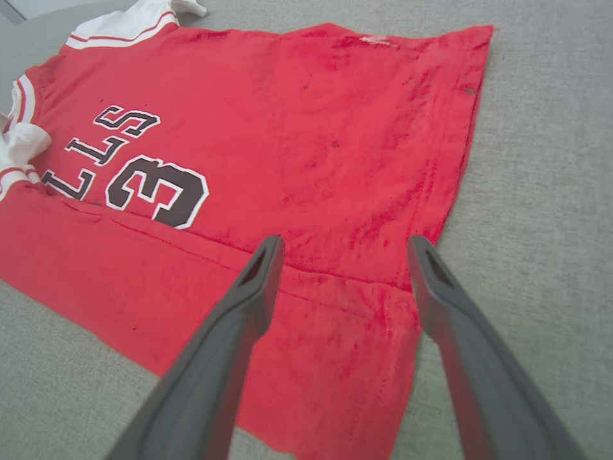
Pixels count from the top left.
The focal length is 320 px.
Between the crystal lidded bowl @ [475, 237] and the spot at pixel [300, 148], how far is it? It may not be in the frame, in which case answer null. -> null
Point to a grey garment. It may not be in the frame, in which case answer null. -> null
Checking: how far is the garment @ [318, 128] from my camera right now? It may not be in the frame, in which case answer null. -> About 19.9 cm.
